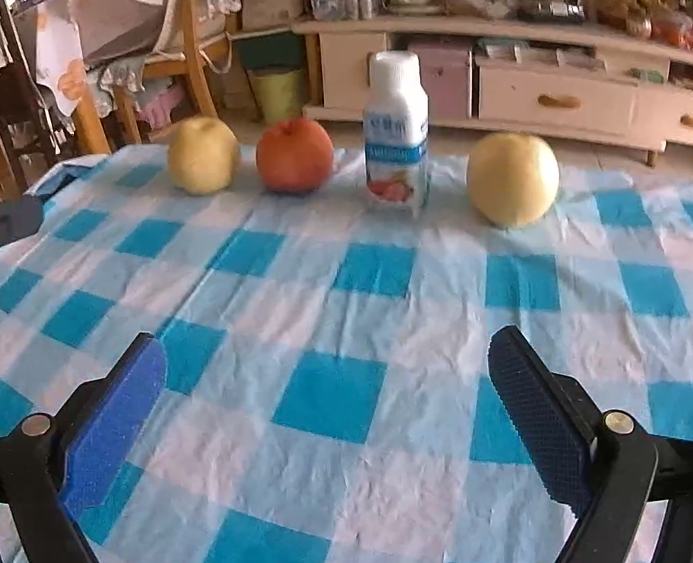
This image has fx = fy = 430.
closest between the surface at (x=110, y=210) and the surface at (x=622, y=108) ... the surface at (x=110, y=210)
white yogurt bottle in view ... yes
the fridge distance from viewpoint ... not visible
